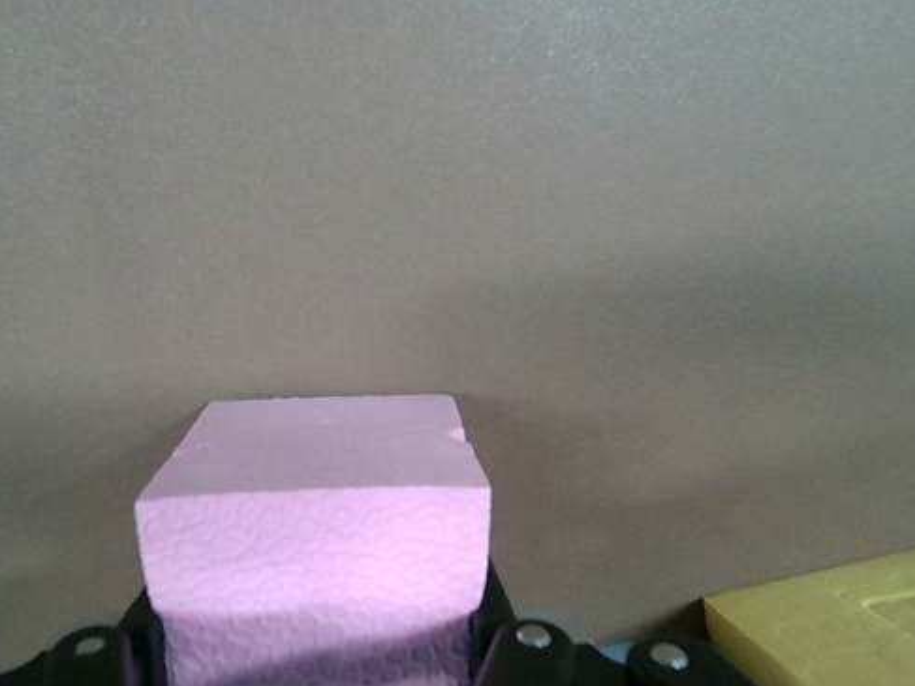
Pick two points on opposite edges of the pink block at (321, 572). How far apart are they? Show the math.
Actual size ≈ 5.6 cm
Edge pixels: (144, 576), (484, 570)
Apparent size = √((484 − 144)² + (576 − 570)²) = 340 px
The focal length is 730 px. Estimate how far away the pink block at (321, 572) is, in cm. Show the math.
Depth = focal length × actual size ÷ apparent size = 730 × 5.6 ÷ 340 = 12.0 cm
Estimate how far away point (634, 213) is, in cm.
17.9
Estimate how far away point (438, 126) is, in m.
0.17
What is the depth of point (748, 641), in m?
0.17
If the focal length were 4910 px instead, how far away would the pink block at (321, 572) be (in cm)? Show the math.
Depth = focal length × actual size ÷ apparent size = 4910 × 5.6 ÷ 340 = 80.9 cm
